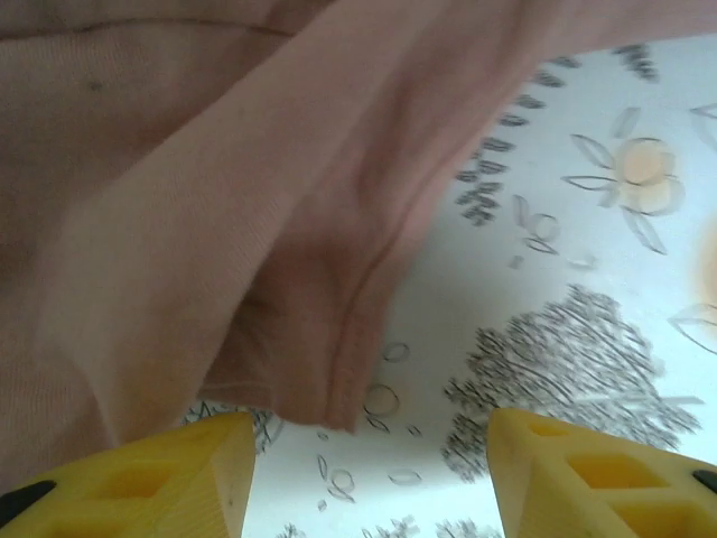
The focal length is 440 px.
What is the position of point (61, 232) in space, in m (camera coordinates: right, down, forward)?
(-0.073, -0.009, 0.105)

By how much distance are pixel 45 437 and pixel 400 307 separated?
96mm

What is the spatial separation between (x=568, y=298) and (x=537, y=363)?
0.02 m

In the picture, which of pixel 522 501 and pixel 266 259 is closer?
pixel 522 501

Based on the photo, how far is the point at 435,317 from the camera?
10.5 centimetres

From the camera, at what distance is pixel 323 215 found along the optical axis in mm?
100

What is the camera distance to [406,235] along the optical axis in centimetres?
10.1

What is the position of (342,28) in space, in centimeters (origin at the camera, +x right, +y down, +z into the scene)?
(-0.4, -4.7, 8.5)

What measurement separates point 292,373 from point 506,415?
0.167ft

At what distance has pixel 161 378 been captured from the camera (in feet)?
0.32

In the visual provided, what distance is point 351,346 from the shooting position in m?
0.11

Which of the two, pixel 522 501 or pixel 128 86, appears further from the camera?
pixel 128 86

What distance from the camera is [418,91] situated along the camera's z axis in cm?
9.3

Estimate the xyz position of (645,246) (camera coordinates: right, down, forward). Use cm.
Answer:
(6.3, -0.5, 9.7)

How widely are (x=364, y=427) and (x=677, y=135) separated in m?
0.10

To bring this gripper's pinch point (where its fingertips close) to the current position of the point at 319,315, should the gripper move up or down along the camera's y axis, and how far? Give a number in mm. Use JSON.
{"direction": "up", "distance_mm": 23}

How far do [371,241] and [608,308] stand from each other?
57 mm

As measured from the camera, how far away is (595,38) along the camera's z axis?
8.9 cm

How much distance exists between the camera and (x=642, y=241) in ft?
0.32

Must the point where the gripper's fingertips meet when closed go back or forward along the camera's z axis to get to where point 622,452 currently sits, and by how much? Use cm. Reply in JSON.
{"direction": "back", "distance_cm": 2.4}

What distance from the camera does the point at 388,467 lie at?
0.372ft

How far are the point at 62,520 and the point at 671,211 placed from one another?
0.404 ft

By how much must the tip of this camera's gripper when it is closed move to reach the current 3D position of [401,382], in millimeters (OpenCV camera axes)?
(8, -6, 15)

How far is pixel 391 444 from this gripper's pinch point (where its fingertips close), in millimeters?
22
